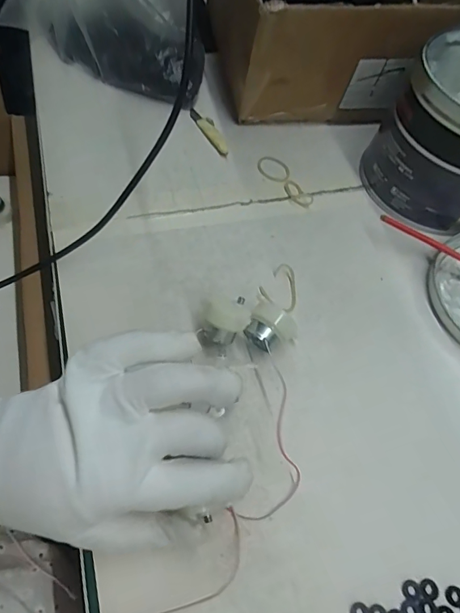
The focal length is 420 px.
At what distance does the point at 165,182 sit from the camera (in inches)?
14.82

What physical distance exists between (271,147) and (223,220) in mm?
107

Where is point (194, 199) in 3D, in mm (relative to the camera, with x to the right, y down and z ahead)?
(-33, -93, 368)

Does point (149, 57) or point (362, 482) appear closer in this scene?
point (362, 482)

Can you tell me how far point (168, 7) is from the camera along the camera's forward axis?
42.2cm

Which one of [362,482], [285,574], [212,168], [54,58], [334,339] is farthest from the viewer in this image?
[54,58]

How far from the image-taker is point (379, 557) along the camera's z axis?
0.252 meters

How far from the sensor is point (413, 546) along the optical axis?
0.850ft

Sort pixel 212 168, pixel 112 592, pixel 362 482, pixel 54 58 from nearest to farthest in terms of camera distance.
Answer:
pixel 112 592 → pixel 362 482 → pixel 212 168 → pixel 54 58

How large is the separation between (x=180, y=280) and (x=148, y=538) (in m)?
0.184

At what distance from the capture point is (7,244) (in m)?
0.528

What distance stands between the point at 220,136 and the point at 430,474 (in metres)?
0.328

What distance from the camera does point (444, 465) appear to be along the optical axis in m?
0.291

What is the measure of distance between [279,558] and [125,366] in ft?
0.475

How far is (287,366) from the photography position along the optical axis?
302mm

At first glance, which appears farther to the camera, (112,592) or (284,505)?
(284,505)

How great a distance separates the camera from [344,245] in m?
0.367

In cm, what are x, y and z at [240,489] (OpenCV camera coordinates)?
(0.4, 10.0, 22.7)

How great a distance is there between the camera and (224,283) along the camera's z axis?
33.4 cm

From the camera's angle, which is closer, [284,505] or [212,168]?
[284,505]

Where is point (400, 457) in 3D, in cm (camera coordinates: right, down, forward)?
(11.0, 10.0, 29.0)

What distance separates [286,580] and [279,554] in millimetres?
13

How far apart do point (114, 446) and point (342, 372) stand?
0.183 meters
